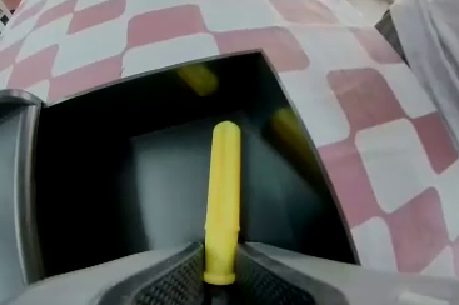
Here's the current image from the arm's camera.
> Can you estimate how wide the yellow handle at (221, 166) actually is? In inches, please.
0.7 inches
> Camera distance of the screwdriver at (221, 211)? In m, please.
0.104 meters
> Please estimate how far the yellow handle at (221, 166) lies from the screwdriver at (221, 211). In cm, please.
2.6 centimeters
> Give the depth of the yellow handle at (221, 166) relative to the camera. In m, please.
0.110 meters
